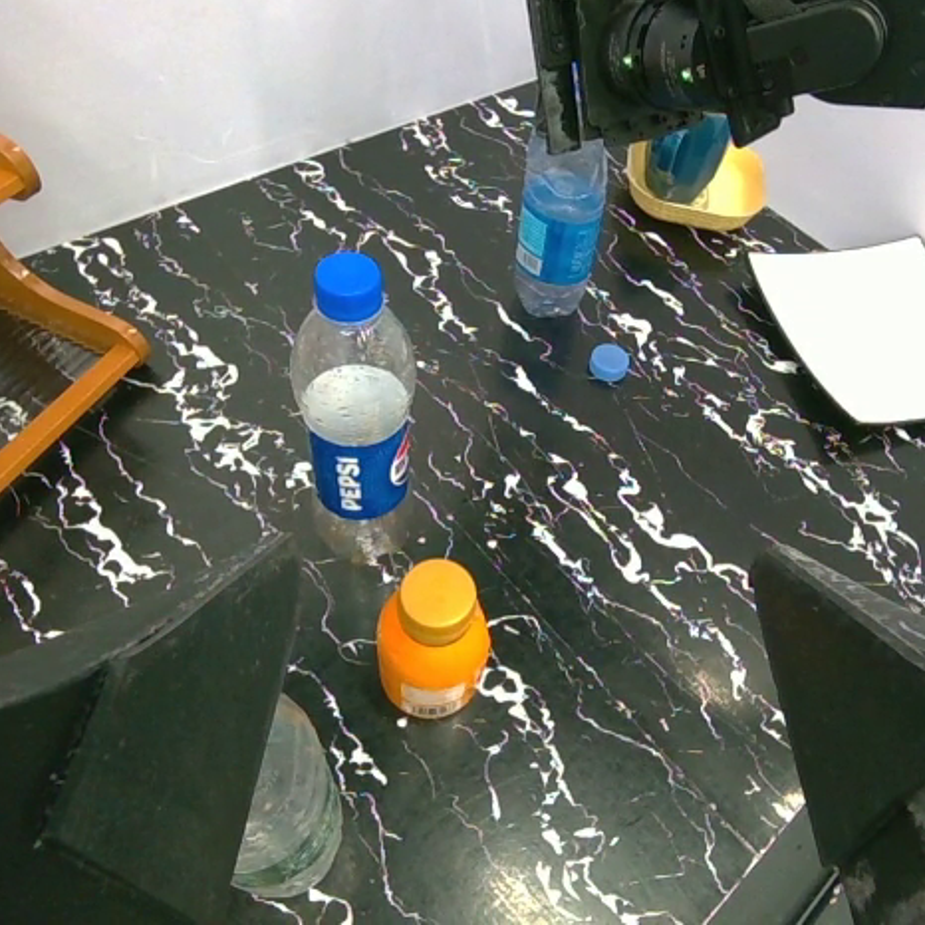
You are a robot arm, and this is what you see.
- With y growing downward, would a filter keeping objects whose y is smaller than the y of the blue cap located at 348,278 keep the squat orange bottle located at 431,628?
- no
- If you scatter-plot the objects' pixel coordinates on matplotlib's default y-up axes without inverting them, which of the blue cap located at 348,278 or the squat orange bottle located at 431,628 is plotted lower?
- the blue cap
